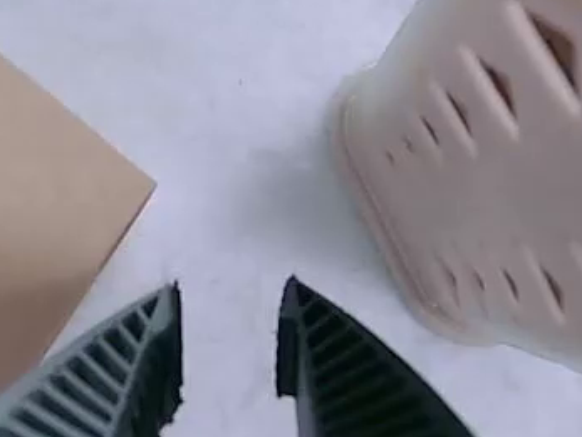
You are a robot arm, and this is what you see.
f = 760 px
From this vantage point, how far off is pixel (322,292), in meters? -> Depth: 0.179 meters.
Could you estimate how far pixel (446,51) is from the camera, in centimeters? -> Looks like 10.7 centimeters.
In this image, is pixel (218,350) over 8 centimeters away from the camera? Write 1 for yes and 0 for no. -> 1
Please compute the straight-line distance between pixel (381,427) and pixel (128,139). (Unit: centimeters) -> Close to 9.9 centimeters.
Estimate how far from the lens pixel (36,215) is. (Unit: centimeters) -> 12.4 centimeters from the camera.
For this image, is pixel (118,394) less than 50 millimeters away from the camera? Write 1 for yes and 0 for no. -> 0
